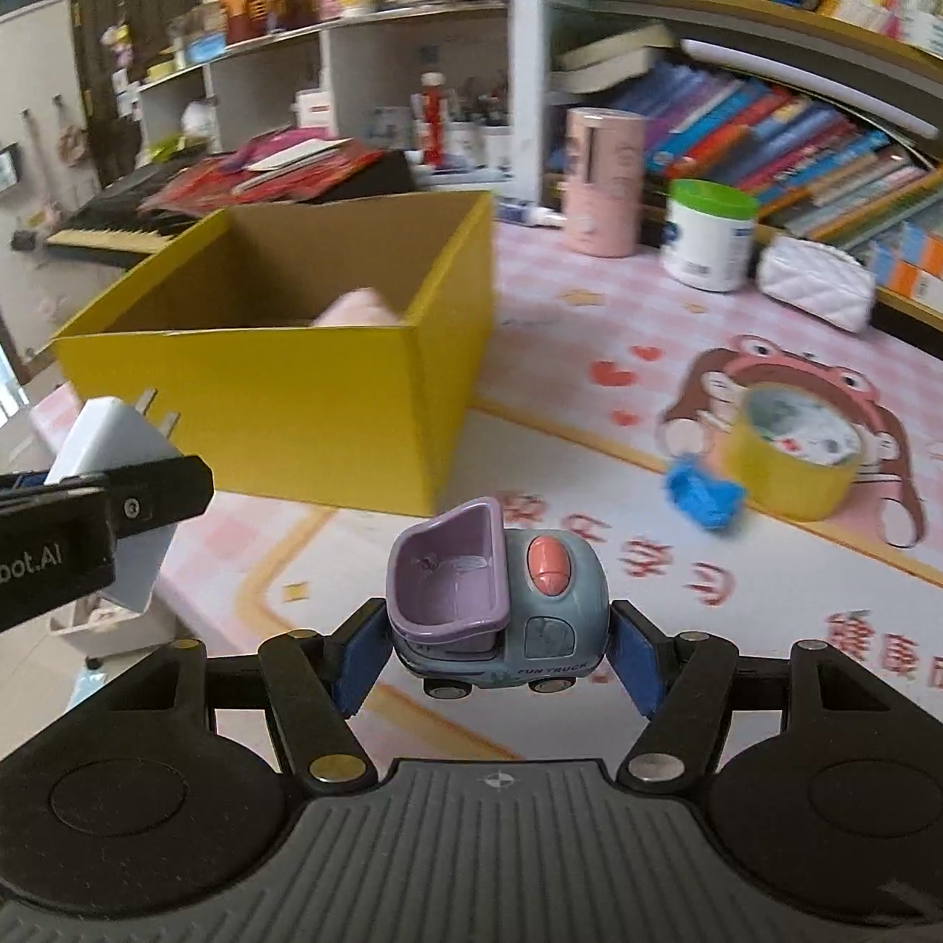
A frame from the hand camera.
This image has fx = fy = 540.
Which is more close to camera, the tape roll at (795, 454) or the toy truck at (497, 592)? Looks like the toy truck.
Is the breadth of the clip at (704, 497) smaller than 1.1cm? Write 1 for yes and 0 for no. 0
How far does the table cover at (842, 581) lie from the point of view of this shot? About 26.3cm.
Work out how far the clip at (704, 497) is from the camera's viewpoint. The depth is 28.2cm.
Now find how far the clip at (704, 497) is from the toy truck at (497, 592). approx 20.4cm
